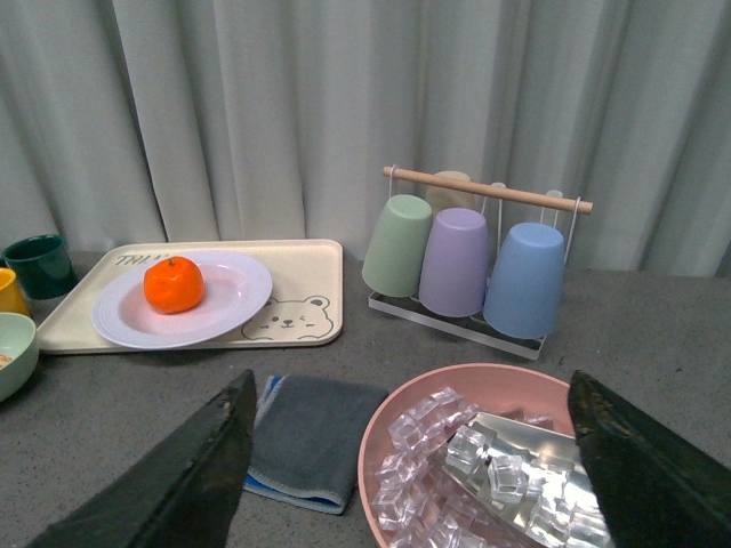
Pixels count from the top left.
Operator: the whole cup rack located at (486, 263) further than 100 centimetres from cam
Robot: no
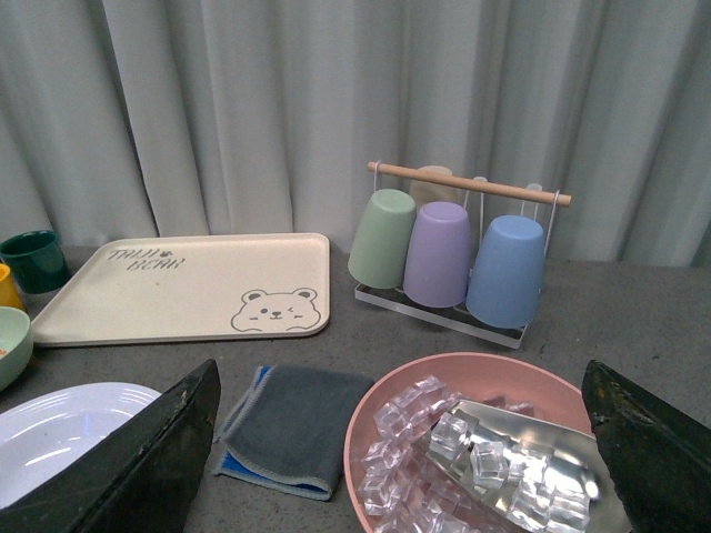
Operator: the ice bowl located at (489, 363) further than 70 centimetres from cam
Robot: no
